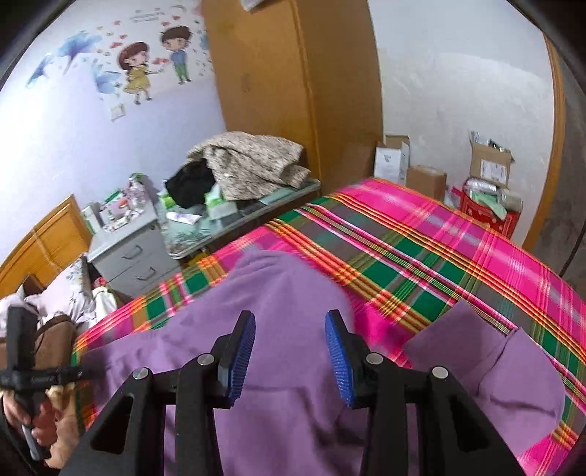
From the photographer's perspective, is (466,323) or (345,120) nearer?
(466,323)

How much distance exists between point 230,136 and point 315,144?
342 millimetres

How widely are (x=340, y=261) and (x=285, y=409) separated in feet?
0.672

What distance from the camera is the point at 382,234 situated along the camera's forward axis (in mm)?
336

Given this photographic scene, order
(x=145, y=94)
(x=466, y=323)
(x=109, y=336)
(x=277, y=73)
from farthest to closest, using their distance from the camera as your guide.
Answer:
(x=145, y=94) > (x=277, y=73) > (x=109, y=336) > (x=466, y=323)

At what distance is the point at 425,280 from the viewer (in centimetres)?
25.5

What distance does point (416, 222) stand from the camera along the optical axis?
1.139ft

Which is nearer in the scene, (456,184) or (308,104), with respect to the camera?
(308,104)

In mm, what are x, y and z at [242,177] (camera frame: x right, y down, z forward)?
(-169, -278, 739)

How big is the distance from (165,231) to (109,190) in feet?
2.545

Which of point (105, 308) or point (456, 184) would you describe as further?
point (456, 184)

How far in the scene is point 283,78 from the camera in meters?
0.703

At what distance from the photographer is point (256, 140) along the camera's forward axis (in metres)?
0.755

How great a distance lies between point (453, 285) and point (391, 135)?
1137 mm

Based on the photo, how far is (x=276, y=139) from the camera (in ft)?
2.711

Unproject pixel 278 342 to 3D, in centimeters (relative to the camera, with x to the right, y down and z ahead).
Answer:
(-1.1, 8.2, 20.6)

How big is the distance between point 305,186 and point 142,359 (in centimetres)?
74.1

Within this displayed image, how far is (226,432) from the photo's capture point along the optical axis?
0.143m

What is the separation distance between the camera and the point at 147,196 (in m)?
1.018

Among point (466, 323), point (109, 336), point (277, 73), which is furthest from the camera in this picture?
point (277, 73)

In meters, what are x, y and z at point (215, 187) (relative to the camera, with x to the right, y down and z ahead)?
(-0.270, -0.254, 0.755)

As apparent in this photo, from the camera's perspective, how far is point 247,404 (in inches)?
6.35

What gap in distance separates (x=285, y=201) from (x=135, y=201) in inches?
31.45
